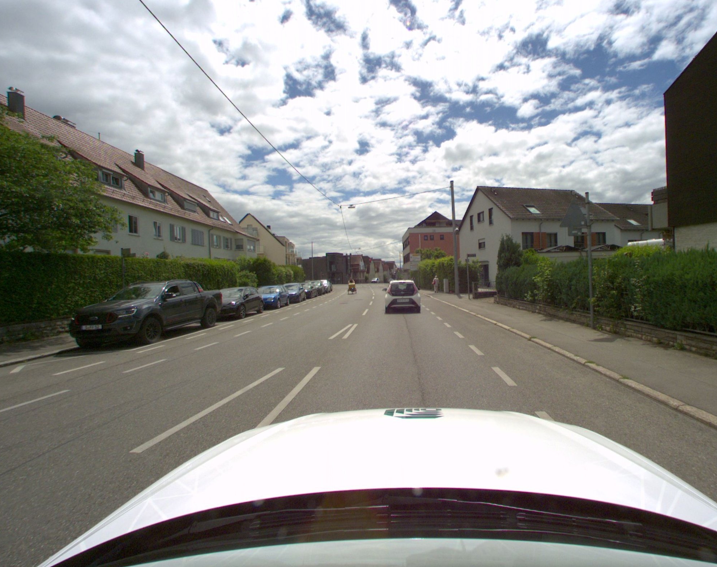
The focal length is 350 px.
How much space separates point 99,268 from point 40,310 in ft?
8.77

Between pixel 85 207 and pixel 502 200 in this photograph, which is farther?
pixel 502 200

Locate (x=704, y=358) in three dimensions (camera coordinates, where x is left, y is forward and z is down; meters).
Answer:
(-5.53, 4.89, 1.19)

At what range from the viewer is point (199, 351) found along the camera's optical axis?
869cm

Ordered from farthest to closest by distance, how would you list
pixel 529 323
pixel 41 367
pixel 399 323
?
pixel 399 323
pixel 529 323
pixel 41 367

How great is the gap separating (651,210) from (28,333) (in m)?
19.9

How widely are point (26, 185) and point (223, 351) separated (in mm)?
7860

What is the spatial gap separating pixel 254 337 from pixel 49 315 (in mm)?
7116

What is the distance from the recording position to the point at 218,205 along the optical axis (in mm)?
50864

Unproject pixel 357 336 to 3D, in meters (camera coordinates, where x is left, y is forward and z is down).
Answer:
(-0.04, 9.37, 1.38)

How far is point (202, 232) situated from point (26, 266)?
28.4 meters

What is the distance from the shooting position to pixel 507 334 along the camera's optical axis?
875cm

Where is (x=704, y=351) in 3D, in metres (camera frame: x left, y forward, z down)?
(-5.79, 5.12, 1.13)

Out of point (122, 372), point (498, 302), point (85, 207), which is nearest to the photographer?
point (122, 372)

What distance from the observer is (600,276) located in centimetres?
783

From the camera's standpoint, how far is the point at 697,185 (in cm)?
889

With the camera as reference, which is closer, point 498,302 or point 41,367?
point 41,367

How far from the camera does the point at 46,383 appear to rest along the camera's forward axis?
6.85m

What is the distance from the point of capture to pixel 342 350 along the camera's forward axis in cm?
777

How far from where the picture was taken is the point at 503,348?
279 inches

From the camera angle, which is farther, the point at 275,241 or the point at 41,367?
the point at 275,241

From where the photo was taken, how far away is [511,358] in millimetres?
6193

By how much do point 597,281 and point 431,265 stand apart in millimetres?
28680
